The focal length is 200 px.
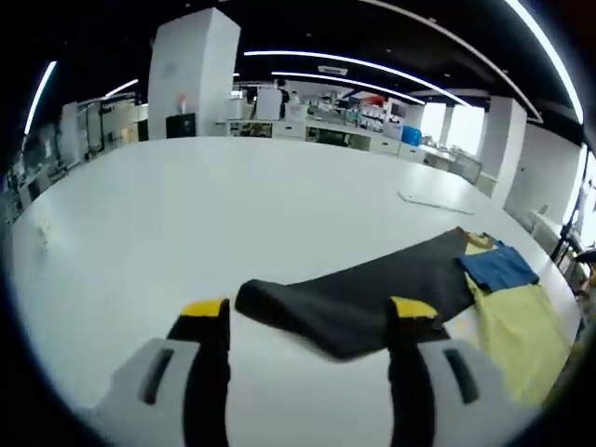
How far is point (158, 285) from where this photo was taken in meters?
0.17

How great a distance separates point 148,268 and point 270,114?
7.546ft

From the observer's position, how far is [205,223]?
28.2 cm

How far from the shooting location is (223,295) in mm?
181

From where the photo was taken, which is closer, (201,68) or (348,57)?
(201,68)

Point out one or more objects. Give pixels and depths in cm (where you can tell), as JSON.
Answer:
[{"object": "table", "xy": [140, 214], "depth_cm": 27.5}, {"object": "blue sleeve", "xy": [498, 267]}, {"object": "shirt", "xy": [517, 321]}, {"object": "dark sleeve", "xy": [372, 293], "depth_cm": 20.5}]

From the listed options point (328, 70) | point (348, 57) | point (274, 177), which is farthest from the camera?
point (328, 70)

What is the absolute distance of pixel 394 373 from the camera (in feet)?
0.20

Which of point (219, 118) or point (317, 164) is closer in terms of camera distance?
point (317, 164)

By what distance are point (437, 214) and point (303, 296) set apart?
1.364ft

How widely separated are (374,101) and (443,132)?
2638 millimetres

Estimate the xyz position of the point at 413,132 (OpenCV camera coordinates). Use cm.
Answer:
(152.0, -123.8, 230.7)

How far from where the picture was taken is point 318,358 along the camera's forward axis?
0.14 m

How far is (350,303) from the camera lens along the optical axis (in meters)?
0.19

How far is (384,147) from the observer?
2228mm

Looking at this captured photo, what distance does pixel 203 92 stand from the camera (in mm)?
1791

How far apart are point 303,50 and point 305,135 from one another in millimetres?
3469

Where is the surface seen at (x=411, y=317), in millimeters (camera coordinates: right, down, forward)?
(54, 50, 81)
